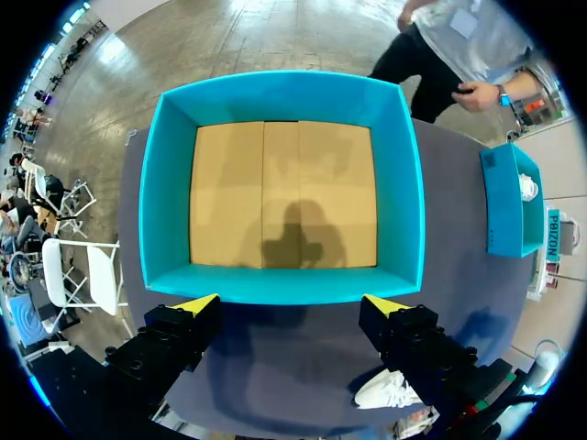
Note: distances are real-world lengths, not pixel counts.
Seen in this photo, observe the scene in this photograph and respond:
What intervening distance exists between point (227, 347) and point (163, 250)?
0.823 feet

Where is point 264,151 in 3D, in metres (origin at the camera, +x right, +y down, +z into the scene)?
(-0.050, -0.134, 0.337)

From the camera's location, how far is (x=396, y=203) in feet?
0.872

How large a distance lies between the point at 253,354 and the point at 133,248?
36.3 centimetres

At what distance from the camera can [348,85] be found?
0.222m

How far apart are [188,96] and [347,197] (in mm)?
327

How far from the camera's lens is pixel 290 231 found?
33.8cm

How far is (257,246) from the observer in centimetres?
33.8

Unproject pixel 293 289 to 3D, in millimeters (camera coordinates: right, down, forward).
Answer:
(2, 81, 233)

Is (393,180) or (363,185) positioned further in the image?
(363,185)

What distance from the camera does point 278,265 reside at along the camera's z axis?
338mm

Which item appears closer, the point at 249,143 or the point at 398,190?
the point at 398,190

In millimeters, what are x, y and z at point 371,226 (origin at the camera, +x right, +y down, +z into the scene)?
(148, 4, 339)

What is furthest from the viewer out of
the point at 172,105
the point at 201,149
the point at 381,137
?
the point at 201,149

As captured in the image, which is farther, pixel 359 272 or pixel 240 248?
pixel 240 248

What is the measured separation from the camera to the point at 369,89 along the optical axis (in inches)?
8.74

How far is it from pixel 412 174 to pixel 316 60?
1.442m

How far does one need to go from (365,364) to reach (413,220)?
14.01 inches

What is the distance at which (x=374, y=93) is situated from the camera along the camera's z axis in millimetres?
230

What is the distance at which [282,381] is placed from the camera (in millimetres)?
342

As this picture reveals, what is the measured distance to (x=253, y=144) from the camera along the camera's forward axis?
1.102 ft

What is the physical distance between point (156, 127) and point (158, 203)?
0.374 ft

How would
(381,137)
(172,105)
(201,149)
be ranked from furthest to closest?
(201,149)
(381,137)
(172,105)
